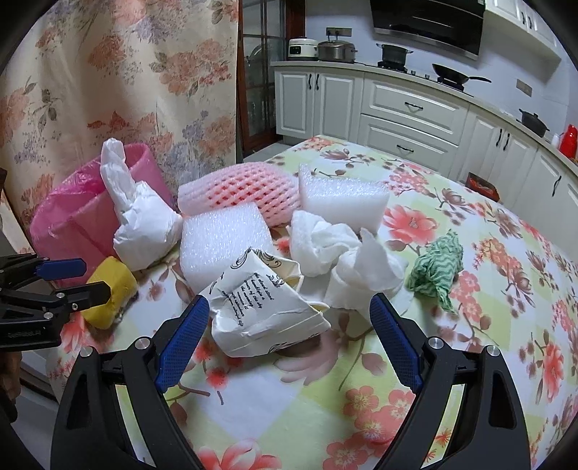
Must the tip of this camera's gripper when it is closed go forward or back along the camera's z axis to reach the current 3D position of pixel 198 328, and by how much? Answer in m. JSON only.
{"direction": "back", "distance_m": 0.032}

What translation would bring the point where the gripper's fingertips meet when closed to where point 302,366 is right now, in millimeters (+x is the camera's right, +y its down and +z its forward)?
(7, 53, 9)

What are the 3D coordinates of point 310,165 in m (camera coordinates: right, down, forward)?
(0.033, -0.120, 0.348)

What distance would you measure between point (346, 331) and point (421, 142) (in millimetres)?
1556

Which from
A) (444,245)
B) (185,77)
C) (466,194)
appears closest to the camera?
(444,245)

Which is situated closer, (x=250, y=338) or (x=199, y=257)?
(x=250, y=338)

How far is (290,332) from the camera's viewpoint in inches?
4.95

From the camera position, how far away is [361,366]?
13.6 centimetres

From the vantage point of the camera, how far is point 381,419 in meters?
0.10

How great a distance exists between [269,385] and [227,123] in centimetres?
61.9

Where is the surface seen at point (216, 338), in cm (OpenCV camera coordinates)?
(-4.2, 5.7, 11.5)

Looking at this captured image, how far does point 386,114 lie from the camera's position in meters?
1.26

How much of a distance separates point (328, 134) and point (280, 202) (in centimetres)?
165.1

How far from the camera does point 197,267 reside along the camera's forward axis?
143mm

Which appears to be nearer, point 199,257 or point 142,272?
point 199,257

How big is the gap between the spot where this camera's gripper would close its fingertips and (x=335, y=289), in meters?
0.04

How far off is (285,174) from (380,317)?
0.18 metres

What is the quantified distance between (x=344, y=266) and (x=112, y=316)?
0.677 ft

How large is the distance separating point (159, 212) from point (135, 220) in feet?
0.10

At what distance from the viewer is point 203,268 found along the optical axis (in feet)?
0.47

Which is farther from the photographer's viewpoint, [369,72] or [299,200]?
[369,72]

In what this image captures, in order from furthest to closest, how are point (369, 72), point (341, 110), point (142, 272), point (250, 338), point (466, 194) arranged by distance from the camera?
point (341, 110)
point (369, 72)
point (466, 194)
point (142, 272)
point (250, 338)

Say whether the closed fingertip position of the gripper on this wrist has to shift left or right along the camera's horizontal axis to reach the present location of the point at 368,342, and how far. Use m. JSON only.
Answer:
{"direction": "right", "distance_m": 0.058}

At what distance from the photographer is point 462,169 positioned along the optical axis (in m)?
1.14

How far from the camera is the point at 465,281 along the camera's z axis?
0.588 ft

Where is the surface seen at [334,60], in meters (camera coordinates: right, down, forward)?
(0.340, -1.364, 1.281)

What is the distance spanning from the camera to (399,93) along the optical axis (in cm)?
111.2
